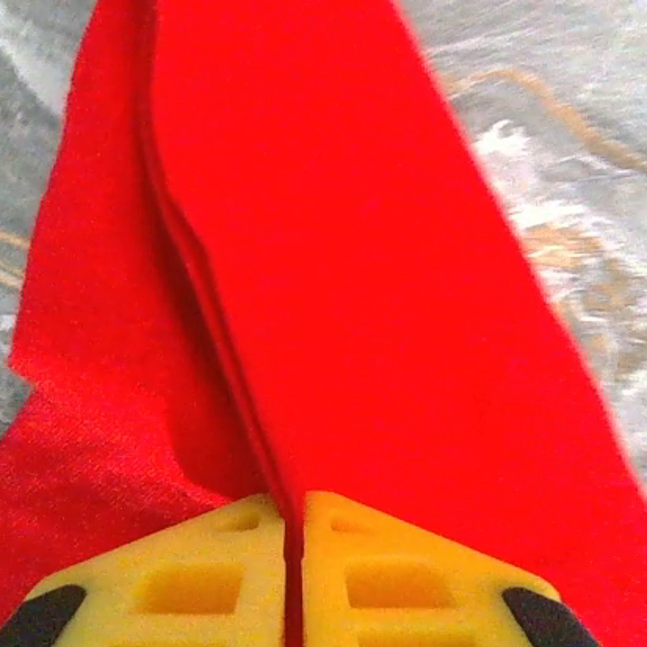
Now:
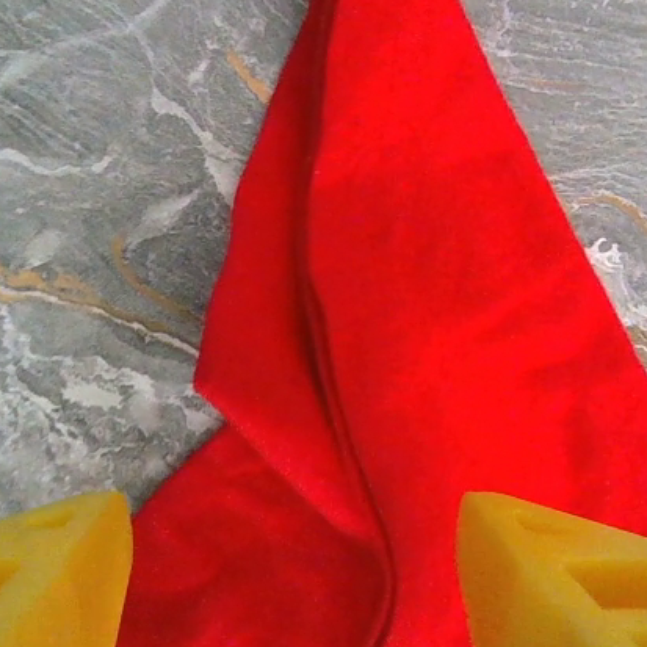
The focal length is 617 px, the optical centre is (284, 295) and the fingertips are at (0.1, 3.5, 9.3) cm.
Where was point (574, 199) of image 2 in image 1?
[465, 75]
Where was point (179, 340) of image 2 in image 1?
out of view
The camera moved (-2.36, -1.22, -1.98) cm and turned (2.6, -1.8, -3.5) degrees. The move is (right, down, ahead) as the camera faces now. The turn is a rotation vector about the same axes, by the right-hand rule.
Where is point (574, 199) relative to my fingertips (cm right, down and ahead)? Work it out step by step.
In image 1: (465, 75)
Lens distortion: small
With the camera's turn undone = (465, 75) rotated by (-2.6, 1.8, 3.5) degrees = (496, 116)
Parallax in y = 116 - 199 = -83 px
Pixels from centre = 116 - 295 = -179 px
Depth = (focal length * move down - pixels from centre * move ahead) / parallax = (617 * (-1.22) - (-179) * (-1.98)) / (-83) = (-752.74 - 354.42) / (-83) = -1107.16 / (-83) = 13.3 cm
Right of the camera = (x - centre x) * depth / focal length = (574 - 284) * 13.3 / 617 = 6.3 cm
Down from the camera = (y - centre y) * depth / focal length = (199 - 295) * 13.3 / 617 = -2.1 cm
From the fingertips = (right, down, depth) - fingertips = (6.3, -2.1, 13.3) - (0.1, 3.5, 9.3) = (6.2, -5.6, 4.0) cm
If I closed now, would that point be between the fingertips? no
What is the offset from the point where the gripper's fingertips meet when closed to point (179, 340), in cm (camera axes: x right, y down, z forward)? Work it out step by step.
In image 1: out of view, so can't triangulate
Estimated depth ~ 11.9 cm
Right of the camera = (x - centre x) * depth / focal length = (179 - 284) * 11.9 / 617 = -2.0 cm
Down from the camera = (y - centre y) * depth / focal length = (340 - 295) * 11.9 / 617 = 0.9 cm
From the fingertips = (right, down, depth) - fingertips = (-2.0, 0.9, 11.9) - (0.1, 3.5, 9.3) = (-2.1, -2.6, 2.6) cm
If I closed now, would that point be between the fingertips? no
